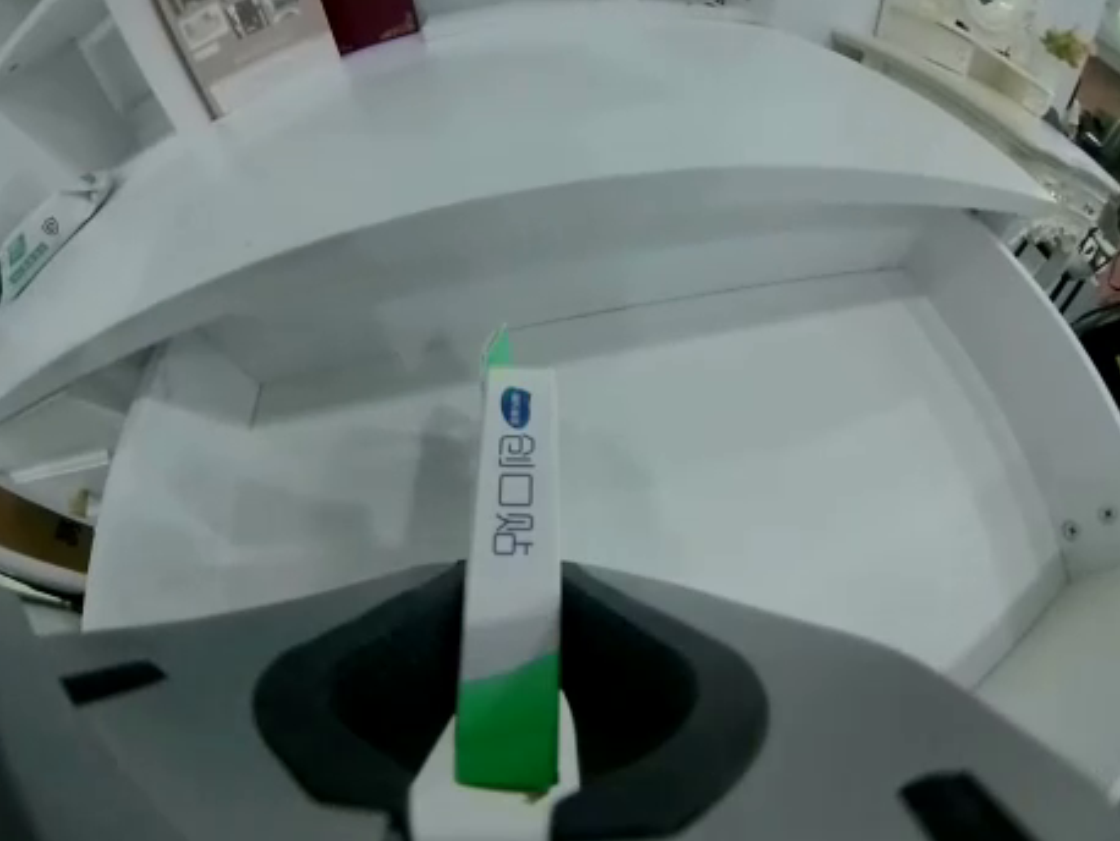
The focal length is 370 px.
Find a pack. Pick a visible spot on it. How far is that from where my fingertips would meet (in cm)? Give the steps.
Where the fingertips would meet: at (491, 552), depth ≈ 10.7 cm
Pack: at (514, 512), depth ≈ 9.8 cm
Forward = object depth - fingertip depth = 9.8 - 10.7 = -0.9 cm
Right of the fingertips ≈ 0.7 cm
Down from the fingertips ≈ -1.7 cm
Straight-line distance = √(forward² + right² + down²) = √((-0.9)² + 0.7² + (-1.7)²) = 2.0 cm
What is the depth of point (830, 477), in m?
0.159
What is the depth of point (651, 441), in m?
0.185
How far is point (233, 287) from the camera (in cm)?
9.6
